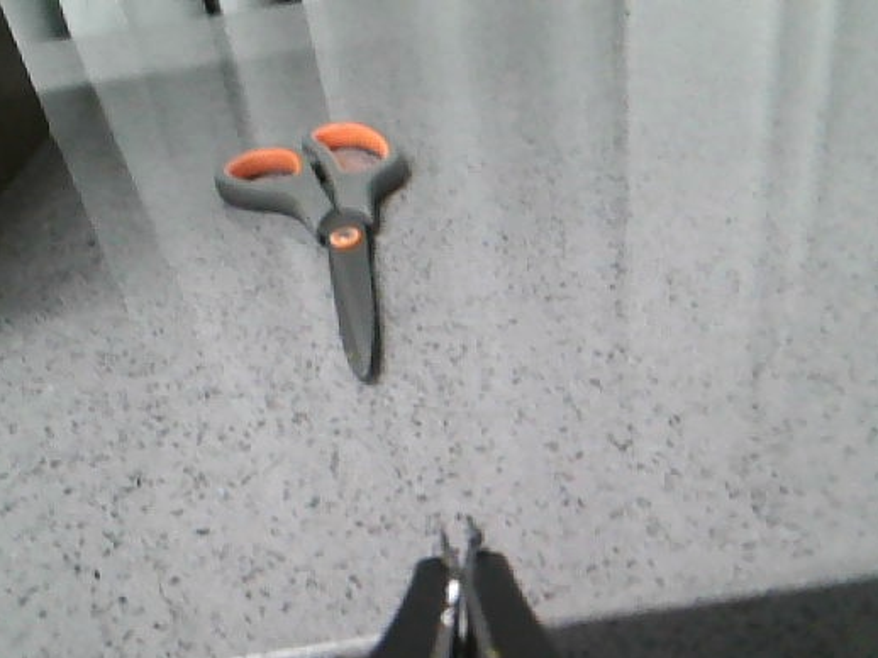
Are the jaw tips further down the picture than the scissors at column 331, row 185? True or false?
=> True
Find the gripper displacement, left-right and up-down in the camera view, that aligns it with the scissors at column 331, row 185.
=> 5.0 cm to the left, 2.9 cm up
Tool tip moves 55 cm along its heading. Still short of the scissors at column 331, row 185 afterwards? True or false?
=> False
